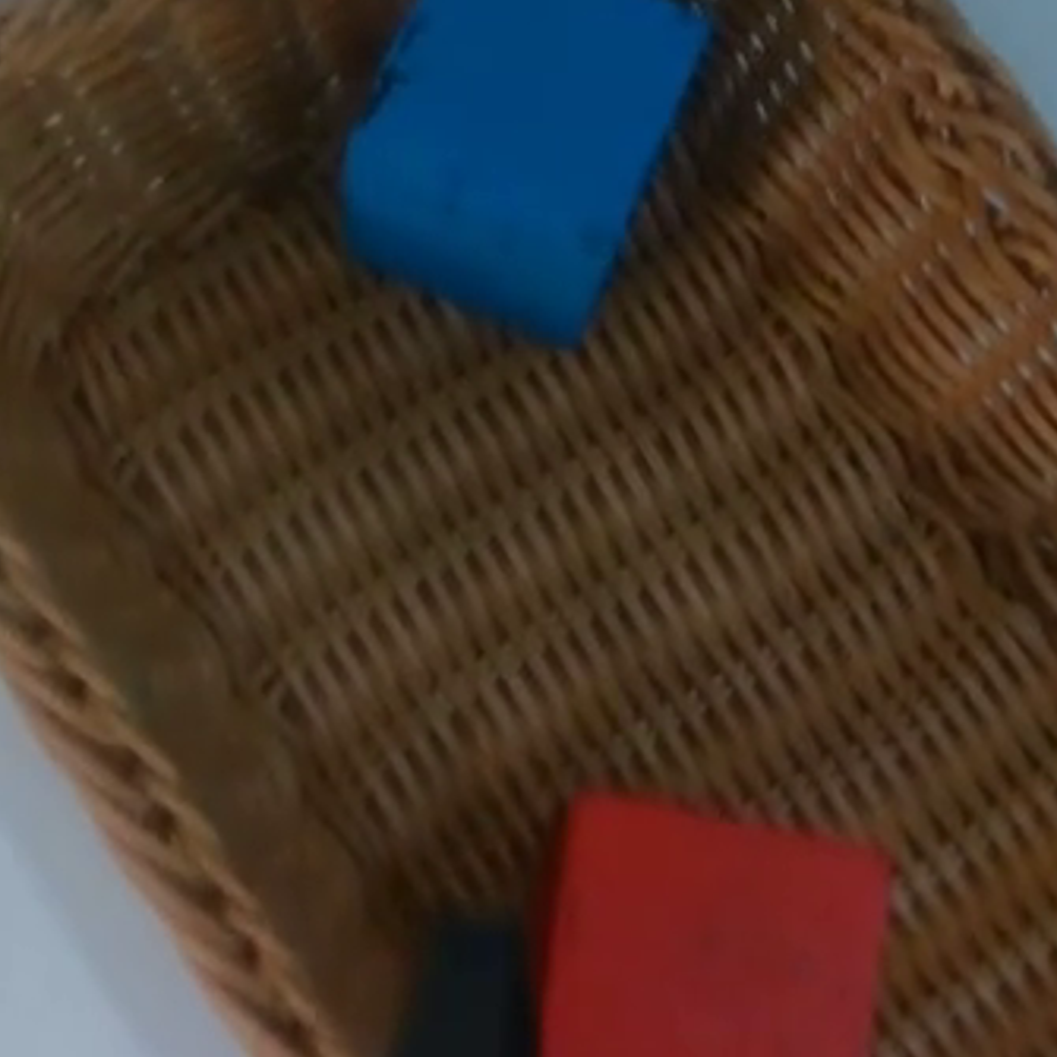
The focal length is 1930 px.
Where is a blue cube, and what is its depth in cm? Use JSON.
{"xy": [509, 137], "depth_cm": 33.0}
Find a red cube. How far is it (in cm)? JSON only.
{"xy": [714, 948], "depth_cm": 30.0}
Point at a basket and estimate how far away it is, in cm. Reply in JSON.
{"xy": [903, 531], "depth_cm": 37.1}
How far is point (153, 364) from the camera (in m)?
0.372
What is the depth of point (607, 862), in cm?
30.2
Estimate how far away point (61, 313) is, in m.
0.373
